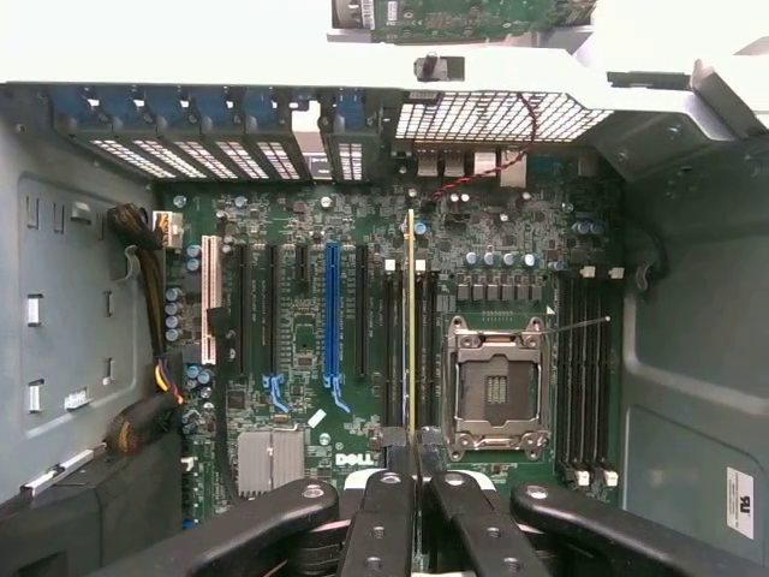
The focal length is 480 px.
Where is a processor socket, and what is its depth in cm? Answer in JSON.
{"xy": [498, 369], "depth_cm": 33.3}
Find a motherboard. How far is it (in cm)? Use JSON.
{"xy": [484, 283], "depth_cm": 33.3}
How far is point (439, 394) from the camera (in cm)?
33.3
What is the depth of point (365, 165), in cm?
28.0
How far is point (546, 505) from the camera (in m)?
0.097
